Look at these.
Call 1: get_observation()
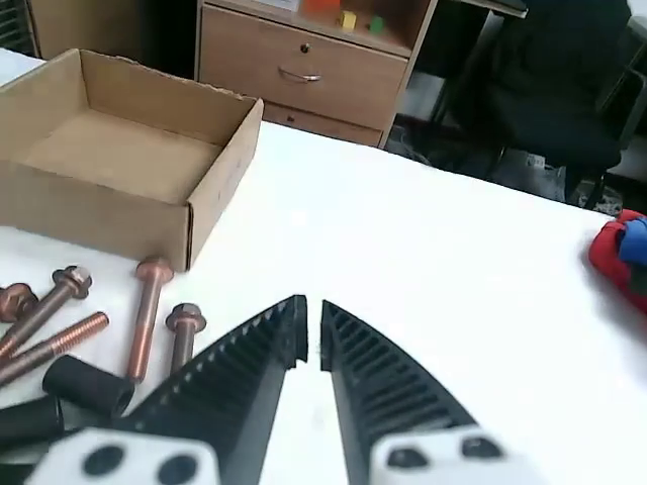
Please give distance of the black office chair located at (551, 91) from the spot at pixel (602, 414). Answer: 1.72 m.
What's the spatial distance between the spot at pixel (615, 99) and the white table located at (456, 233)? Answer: 1.71 m.
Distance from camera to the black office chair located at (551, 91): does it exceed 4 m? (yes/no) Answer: No.
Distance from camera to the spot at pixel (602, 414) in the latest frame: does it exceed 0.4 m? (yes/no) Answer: No.
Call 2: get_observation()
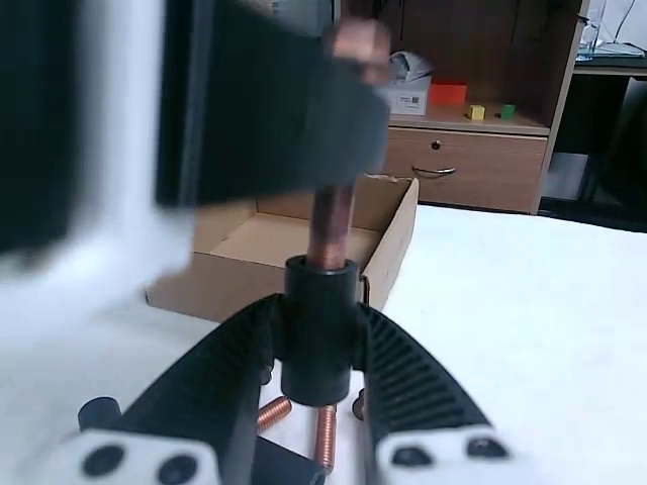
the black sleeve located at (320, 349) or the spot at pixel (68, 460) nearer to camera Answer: The spot at pixel (68, 460).
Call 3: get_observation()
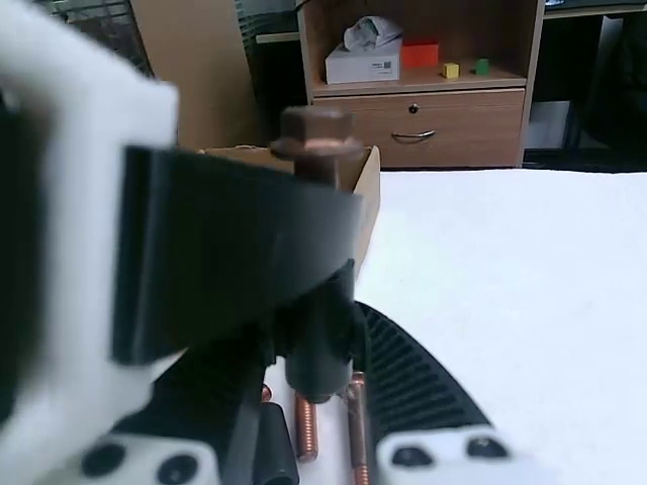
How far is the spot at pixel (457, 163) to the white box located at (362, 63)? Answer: 0.34 m.
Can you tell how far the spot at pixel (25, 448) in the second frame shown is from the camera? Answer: 0.21 m.
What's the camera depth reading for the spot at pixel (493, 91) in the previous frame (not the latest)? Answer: 1.27 m.
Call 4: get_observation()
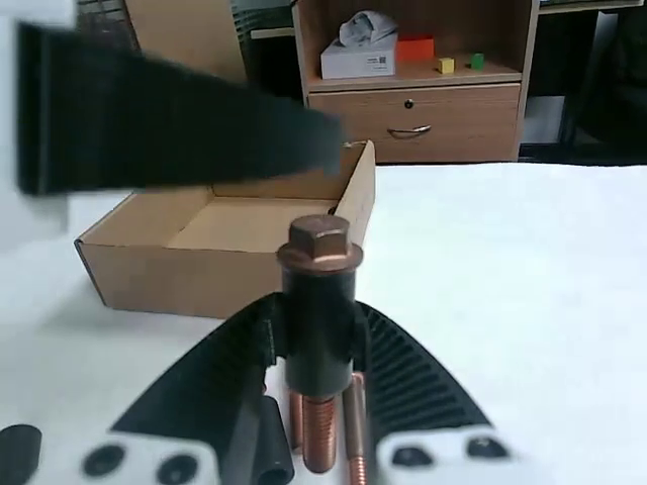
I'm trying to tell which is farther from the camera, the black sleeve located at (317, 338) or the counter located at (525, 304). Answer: The counter.
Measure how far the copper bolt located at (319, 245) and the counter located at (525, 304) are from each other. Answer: 0.19 m.
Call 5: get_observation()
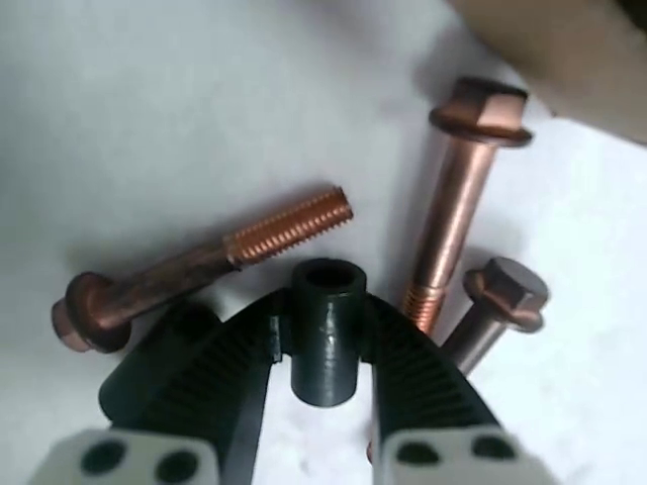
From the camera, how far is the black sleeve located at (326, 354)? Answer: 0.11 m.
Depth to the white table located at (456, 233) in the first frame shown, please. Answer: 0.38 m.
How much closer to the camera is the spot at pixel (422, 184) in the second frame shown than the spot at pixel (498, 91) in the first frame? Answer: 0.49 m.
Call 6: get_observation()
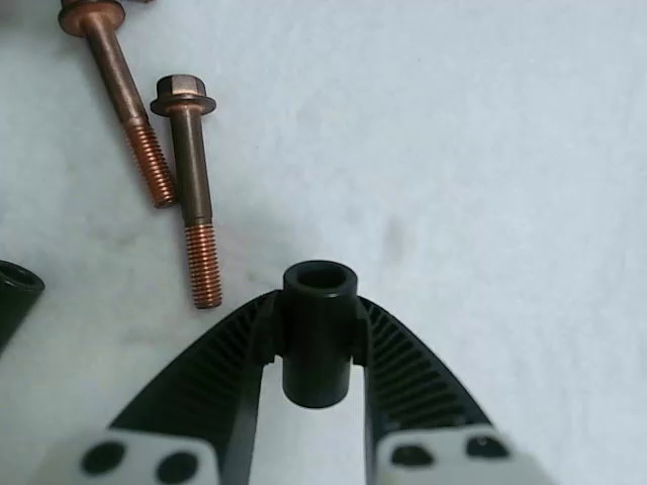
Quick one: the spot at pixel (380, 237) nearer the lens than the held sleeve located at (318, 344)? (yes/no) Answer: No.
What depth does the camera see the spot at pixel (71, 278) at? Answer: 0.16 m.
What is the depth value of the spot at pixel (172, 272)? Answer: 0.16 m.
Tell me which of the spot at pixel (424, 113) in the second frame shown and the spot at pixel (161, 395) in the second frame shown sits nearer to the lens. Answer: The spot at pixel (161, 395) in the second frame shown.
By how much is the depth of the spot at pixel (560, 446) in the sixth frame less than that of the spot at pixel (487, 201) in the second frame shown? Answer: 1.00 m.
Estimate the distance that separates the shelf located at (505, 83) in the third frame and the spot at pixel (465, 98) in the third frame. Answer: 0.09 m.
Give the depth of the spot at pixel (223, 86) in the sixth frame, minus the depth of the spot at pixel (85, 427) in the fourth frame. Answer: -0.06 m.
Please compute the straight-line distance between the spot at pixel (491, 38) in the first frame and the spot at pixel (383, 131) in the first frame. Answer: 0.79 m.
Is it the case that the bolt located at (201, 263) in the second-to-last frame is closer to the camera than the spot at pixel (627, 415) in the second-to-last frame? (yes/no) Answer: Yes.
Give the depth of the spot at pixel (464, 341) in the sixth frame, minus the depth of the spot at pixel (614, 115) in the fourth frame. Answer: -1.39 m.
